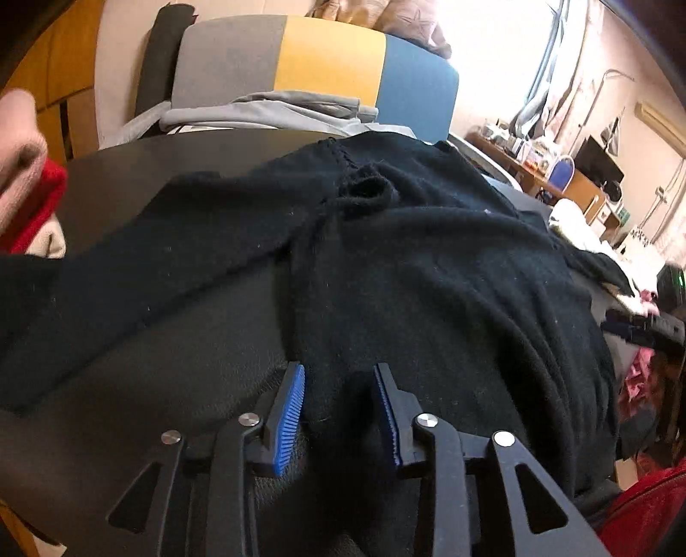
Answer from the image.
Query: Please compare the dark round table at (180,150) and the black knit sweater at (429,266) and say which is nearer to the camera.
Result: Pretty sure it's the black knit sweater.
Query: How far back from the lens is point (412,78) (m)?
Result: 0.747 m, roughly.
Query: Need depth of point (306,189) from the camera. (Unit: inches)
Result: Maybe 8.0 in.
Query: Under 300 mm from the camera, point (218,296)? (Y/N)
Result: Y.
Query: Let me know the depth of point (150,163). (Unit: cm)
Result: Estimated at 23.5 cm.
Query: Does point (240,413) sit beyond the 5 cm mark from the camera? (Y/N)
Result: Y.
